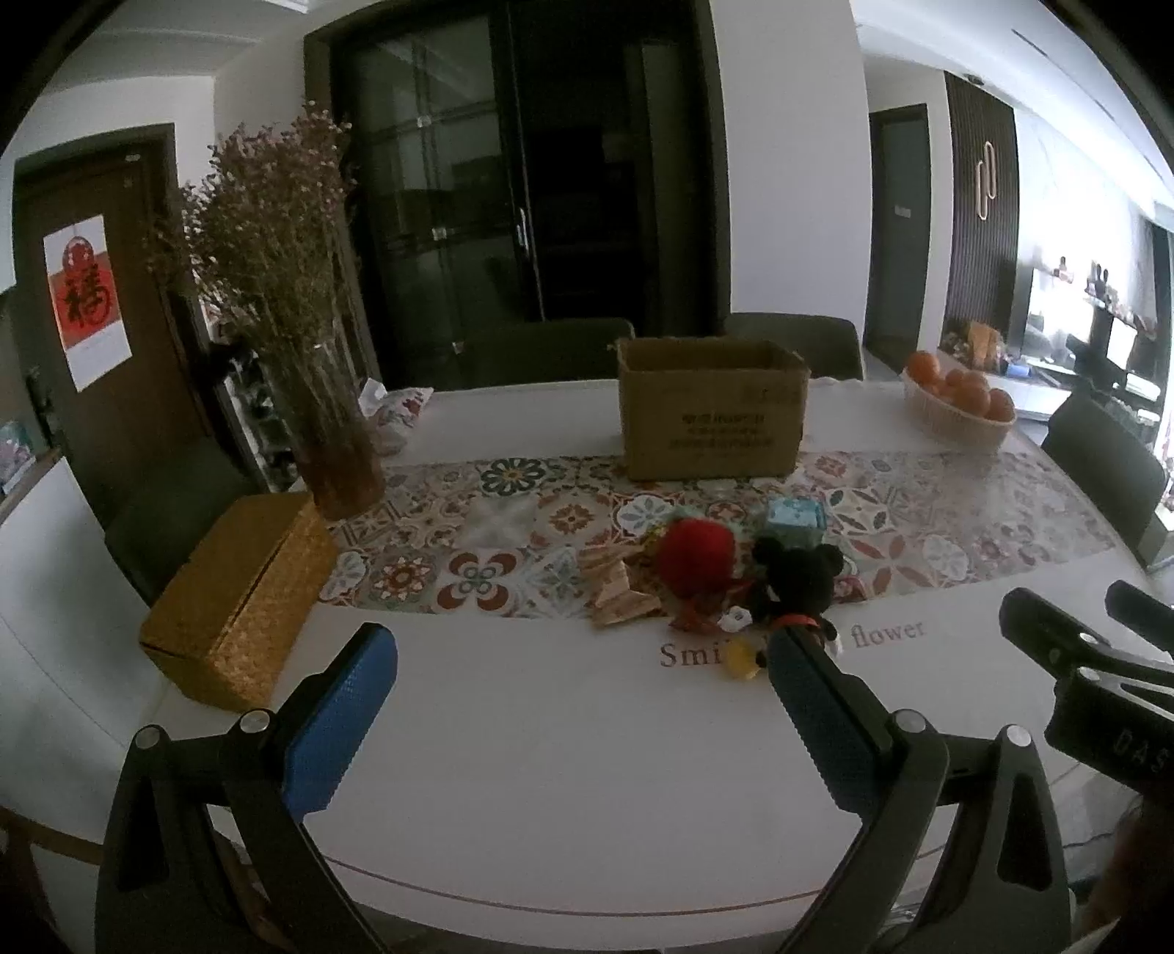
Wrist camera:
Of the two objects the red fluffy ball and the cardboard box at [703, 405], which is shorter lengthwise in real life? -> the red fluffy ball
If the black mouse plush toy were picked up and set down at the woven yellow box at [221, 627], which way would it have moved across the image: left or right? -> left
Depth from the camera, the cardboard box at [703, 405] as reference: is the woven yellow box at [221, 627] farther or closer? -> closer
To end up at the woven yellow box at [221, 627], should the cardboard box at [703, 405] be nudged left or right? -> left
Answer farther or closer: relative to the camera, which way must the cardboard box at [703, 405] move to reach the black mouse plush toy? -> closer
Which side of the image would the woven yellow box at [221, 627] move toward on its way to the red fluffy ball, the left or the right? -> right
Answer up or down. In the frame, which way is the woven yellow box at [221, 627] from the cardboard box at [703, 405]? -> down
